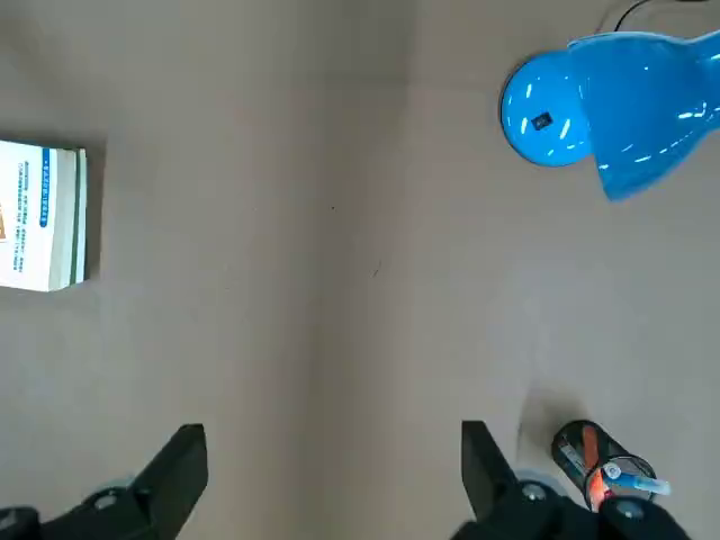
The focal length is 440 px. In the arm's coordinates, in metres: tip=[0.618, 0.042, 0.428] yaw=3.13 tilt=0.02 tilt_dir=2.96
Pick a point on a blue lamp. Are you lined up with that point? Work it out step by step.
Blue lamp: pixel (628, 98)
Spot straight below the gripper: (348, 275)
Error right in the picture ~ 0.162 m
Error up in the picture ~ 0.140 m
Picture right, in the arm's axes = (cos(yaw), sin(yaw)) = (cos(3.13), sin(3.13)) = (-1.000, 0.012)
Picture up, in the arm's axes = (-sin(yaw), cos(yaw)) = (-0.012, -1.000)
Move = error right * picture right + error up * picture up = 0.162 * (-1.000, 0.012) + 0.140 * (-0.012, -1.000) = (-0.164, -0.138) m
New position = tip + move = (0.618, 0.042) + (-0.164, -0.138) = (0.454, -0.096) m
Length of the move = sqrt((-0.164)**2 + (-0.138)**2) = 0.214 m
Lined up (within 0.02 m)? 0.214 >= 0.02, so no
